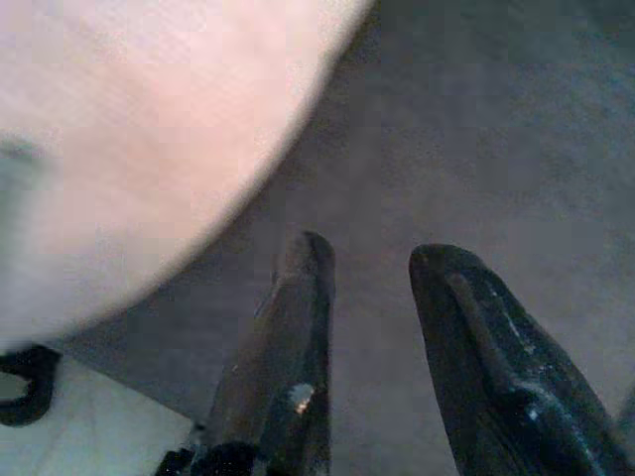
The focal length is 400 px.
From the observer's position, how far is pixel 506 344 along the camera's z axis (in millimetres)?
60

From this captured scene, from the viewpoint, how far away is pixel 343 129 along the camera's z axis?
0.771 feet

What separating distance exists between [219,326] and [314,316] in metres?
0.178

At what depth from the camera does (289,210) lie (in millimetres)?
227

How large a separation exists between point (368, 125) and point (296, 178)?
0.181 ft

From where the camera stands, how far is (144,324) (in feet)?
0.745

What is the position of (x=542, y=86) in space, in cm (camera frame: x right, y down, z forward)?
(15.7, -10.0, 27.3)

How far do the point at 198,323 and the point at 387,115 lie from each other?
16.6cm

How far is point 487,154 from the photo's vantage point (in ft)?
0.834

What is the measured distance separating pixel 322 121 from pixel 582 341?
0.750 ft

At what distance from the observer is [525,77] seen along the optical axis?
0.886 feet

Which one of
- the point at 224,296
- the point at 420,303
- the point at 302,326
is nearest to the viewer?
the point at 302,326

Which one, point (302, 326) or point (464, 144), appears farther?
point (464, 144)

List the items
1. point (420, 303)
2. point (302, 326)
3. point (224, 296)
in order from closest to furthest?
1. point (302, 326)
2. point (420, 303)
3. point (224, 296)

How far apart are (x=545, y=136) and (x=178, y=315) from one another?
0.859 ft

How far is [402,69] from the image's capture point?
247 mm

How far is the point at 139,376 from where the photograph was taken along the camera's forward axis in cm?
24.0

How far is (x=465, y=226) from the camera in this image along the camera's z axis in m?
0.246

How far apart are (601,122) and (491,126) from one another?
9.6 centimetres

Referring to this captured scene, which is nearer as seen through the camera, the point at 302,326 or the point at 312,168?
the point at 302,326

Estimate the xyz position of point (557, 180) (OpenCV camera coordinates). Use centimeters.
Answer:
(16.3, -3.4, 26.6)

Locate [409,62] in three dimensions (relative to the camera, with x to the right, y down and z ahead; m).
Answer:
(0.059, -0.105, 0.249)
